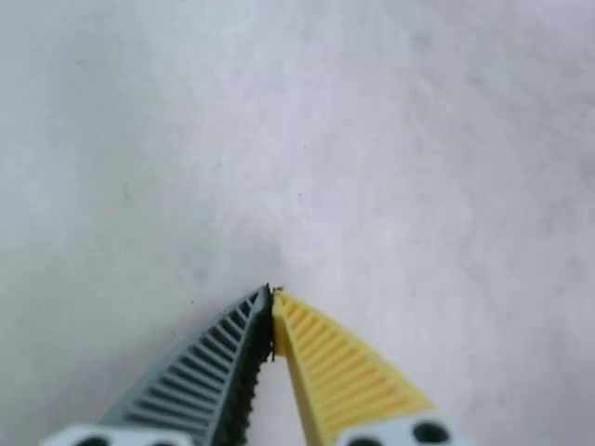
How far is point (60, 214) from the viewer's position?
16.0cm

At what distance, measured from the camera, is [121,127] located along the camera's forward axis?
16.7 cm

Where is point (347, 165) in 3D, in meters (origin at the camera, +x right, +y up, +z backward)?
(0.018, 0.022, -0.159)

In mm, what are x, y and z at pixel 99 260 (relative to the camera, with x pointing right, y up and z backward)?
(-74, -13, -155)

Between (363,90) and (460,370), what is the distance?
109mm

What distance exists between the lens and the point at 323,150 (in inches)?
6.32

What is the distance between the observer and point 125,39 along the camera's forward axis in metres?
0.177

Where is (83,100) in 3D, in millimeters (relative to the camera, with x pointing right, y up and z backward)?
(-88, 50, -171)

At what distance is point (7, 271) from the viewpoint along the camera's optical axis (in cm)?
15.5

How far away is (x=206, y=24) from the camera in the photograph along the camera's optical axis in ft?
0.577

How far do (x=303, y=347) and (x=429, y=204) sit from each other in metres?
0.080

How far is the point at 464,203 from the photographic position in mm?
156

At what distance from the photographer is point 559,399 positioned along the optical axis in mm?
139

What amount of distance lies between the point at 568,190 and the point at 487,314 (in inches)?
2.16

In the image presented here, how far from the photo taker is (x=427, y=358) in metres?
0.145

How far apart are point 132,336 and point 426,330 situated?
103 mm

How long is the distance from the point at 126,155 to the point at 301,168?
2.70 inches

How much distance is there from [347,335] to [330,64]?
11.1cm
